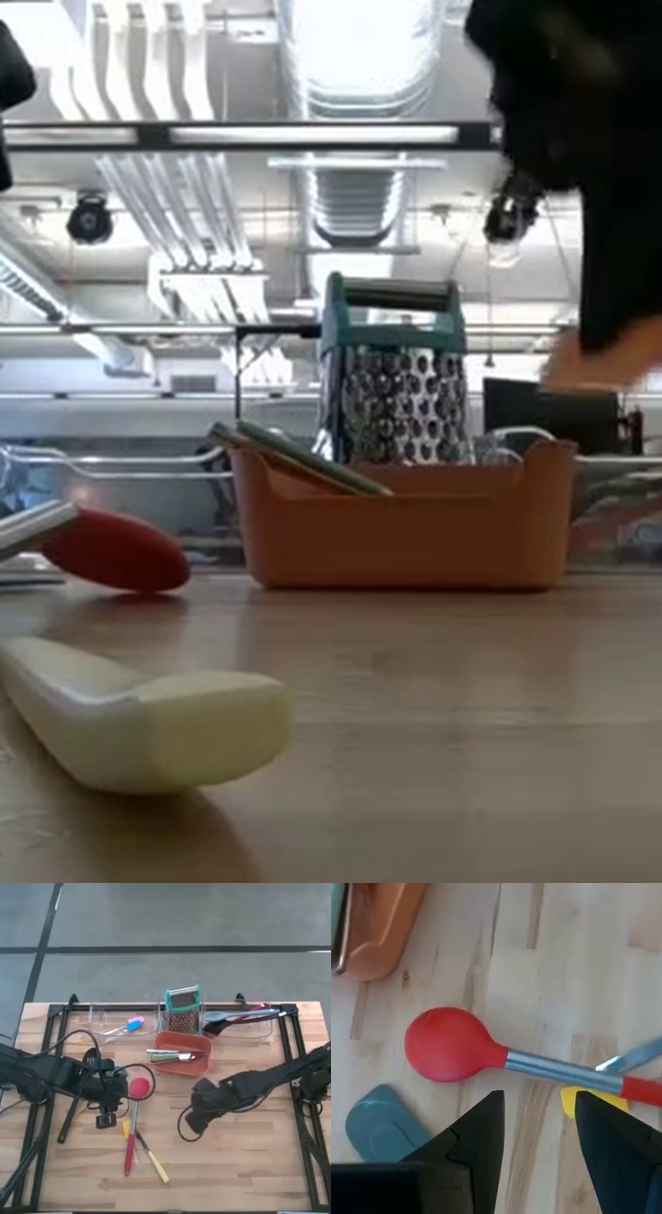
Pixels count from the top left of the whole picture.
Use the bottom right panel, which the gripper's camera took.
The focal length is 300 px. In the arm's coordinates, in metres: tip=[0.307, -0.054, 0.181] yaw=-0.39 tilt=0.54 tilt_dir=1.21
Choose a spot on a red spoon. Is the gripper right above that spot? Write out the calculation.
Red spoon: pixel (520, 1057)
Where the gripper would land: (528, 1106)
Gap right in the picture ≈ -0.007 m
Gap up in the picture ≈ 0.039 m
Picture right, in the arm's axes = (cos(yaw), sin(yaw)) = (cos(-0.39), sin(-0.39)) = (0.925, -0.380)
Picture up, in the arm's axes = (-sin(yaw), cos(yaw)) = (0.380, 0.925)
Move = gap right × picture right + gap up × picture up = -0.007 × (0.925, -0.380) + 0.039 × (0.380, 0.925) = (0.008, 0.039) m
Goal = tip + move = (0.307, -0.054) + (0.008, 0.039) = (0.315, -0.015) m
Distance to move = √(0.008² + 0.039²) = 0.040 m
Lined up (within 0.02 m)? 0.040 ≥ 0.02, so no
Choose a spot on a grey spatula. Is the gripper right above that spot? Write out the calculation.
Grey spatula: pixel (382, 1124)
Where the gripper would land: (528, 1106)
Gap right in the picture ≈ -0.137 m
Gap up in the picture ≈ -0.015 m
Picture right, in the arm's axes = (cos(yaw), sin(yaw)) = (cos(-0.39), sin(-0.39)) = (0.925, -0.380)
Picture up, in the arm's axes = (-sin(yaw), cos(yaw)) = (0.380, 0.925)
Move = gap right × picture right + gap up × picture up = -0.137 × (0.925, -0.380) + (-0.015) × (0.380, 0.925) = (-0.132, 0.038) m
Goal = tip + move = (0.307, -0.054) + (-0.132, 0.038) = (0.175, -0.016) m
Distance to move = √((-0.132)² + 0.038²) = 0.137 m
Lined up (within 0.02 m)? 0.137 ≥ 0.02, so no
